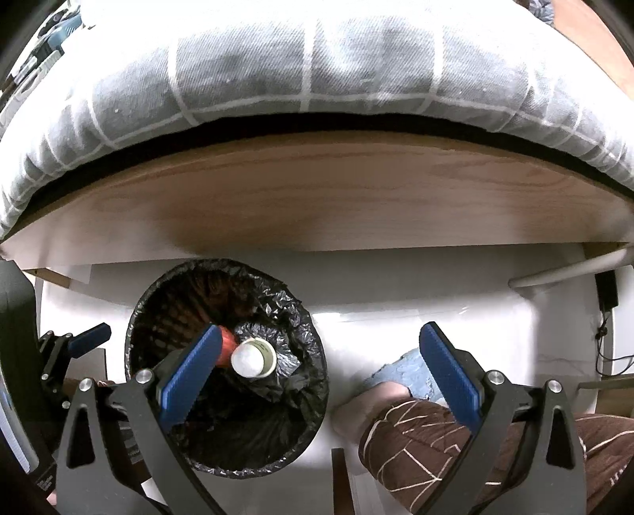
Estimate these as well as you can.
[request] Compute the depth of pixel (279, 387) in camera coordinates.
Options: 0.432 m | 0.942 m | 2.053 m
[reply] 0.432 m
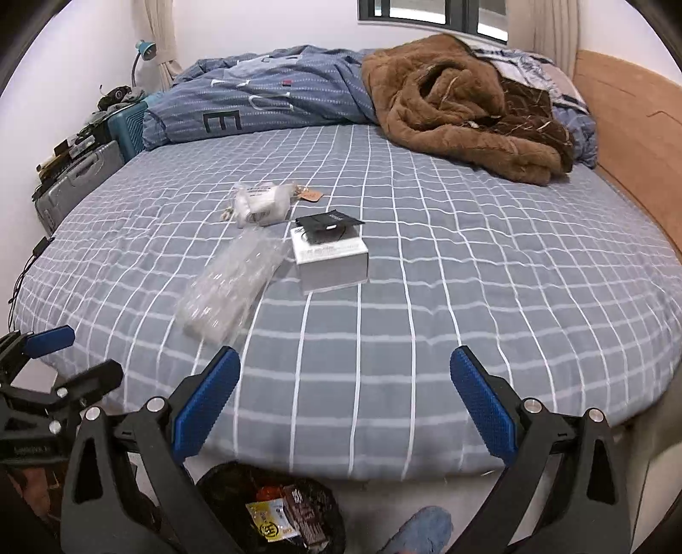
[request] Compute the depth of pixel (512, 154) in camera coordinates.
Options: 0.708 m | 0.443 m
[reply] 0.443 m
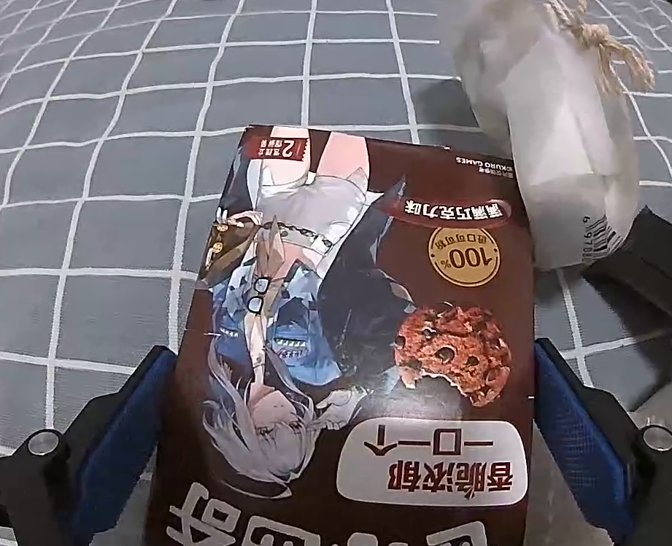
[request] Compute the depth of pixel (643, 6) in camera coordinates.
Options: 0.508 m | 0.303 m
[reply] 0.303 m
